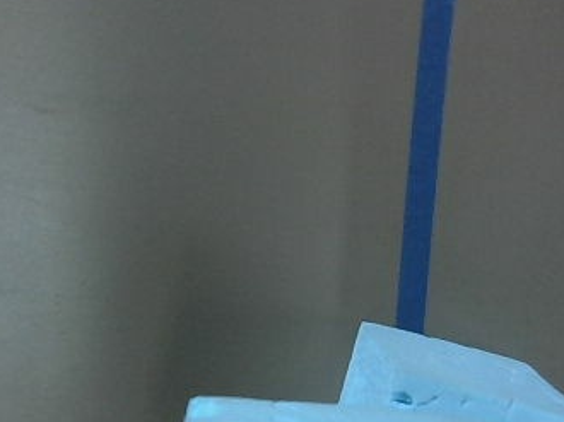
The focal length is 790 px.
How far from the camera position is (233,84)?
0.867 feet

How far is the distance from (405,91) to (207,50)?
0.066 meters

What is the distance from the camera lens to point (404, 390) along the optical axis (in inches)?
8.55

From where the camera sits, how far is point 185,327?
27.3cm

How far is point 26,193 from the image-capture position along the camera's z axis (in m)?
0.267

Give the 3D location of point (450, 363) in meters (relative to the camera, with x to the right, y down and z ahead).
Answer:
(0.052, 0.047, 0.243)

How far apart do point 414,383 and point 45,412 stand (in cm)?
13.7

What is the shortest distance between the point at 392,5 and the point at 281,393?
13.6cm

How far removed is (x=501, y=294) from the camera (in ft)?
0.899

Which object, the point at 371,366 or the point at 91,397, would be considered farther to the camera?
the point at 91,397

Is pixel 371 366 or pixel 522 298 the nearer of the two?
pixel 371 366

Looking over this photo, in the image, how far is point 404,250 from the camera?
0.271 metres

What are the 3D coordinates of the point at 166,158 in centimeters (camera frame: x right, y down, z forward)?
(-3.8, -1.7, 26.7)

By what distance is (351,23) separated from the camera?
0.263 meters

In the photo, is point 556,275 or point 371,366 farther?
point 556,275

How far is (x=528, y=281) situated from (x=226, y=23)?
0.134m

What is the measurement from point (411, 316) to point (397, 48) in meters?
0.090

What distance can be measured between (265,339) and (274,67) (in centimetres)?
9.2

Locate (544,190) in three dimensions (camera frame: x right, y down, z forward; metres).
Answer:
(0.088, -0.007, 0.270)

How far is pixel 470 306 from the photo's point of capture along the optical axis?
0.274 m

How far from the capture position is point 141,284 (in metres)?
0.271
